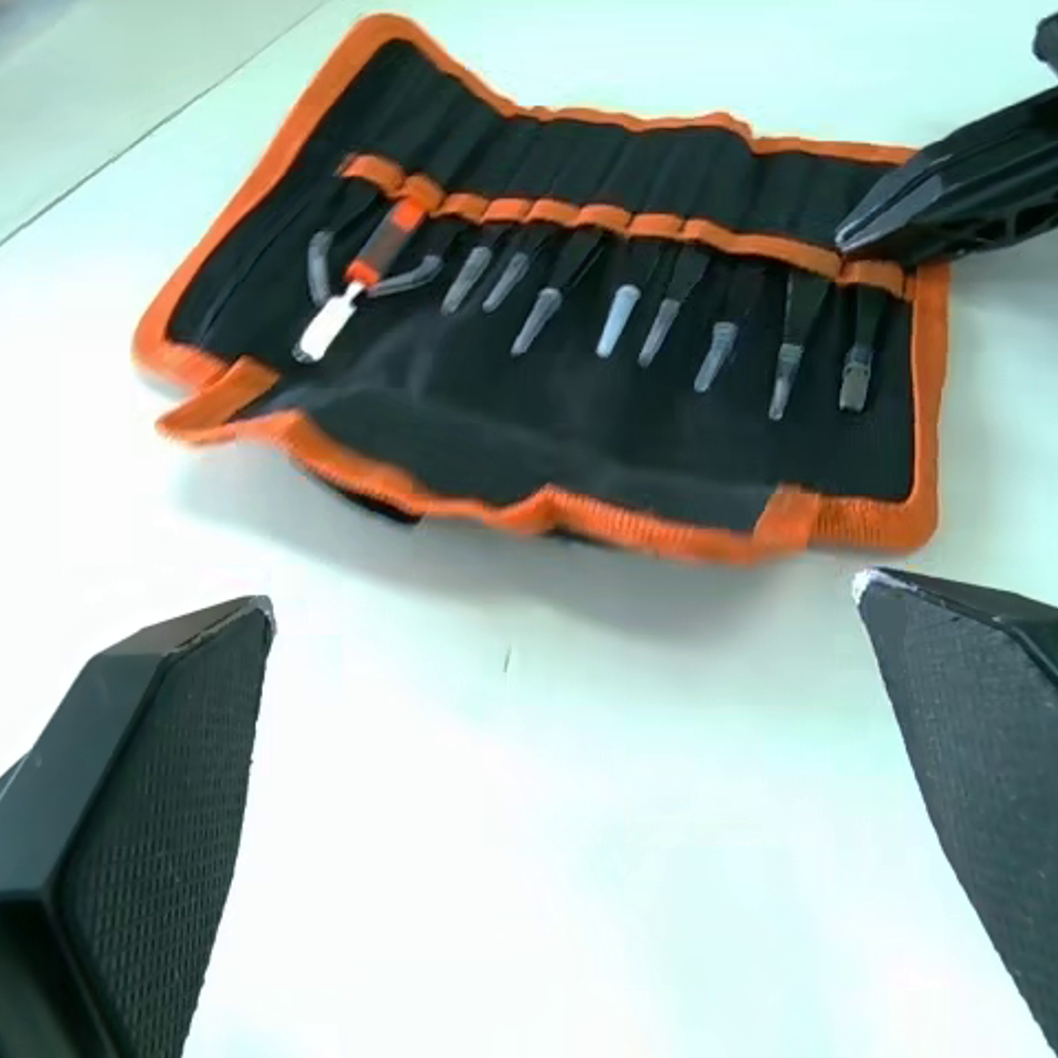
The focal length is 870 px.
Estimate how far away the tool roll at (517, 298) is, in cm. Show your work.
Real size ≈ 20.5 cm
Endpoints: (219, 220), (938, 409)
Size in pixels = √((938 - 219)² + (409 - 220)²) = 743 px
Distance from the camera = focal length · real size / size in pixels = 870 · 20.5 / 743 = 24.0 cm
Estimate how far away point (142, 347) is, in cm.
23.1
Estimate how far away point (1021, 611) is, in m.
0.078
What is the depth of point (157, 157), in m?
0.300
